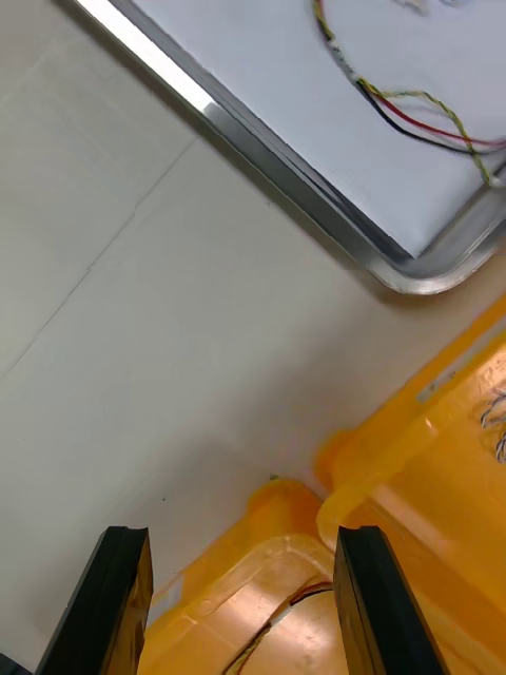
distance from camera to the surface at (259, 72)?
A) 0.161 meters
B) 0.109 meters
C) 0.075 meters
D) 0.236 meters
D
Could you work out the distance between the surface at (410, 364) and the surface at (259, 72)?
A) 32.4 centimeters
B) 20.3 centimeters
B
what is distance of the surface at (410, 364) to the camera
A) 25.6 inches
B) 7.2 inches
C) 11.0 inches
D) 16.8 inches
C
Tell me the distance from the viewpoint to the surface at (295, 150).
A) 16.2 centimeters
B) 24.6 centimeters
B
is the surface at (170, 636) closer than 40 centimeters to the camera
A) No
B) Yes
B
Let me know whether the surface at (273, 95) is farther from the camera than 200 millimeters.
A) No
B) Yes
B
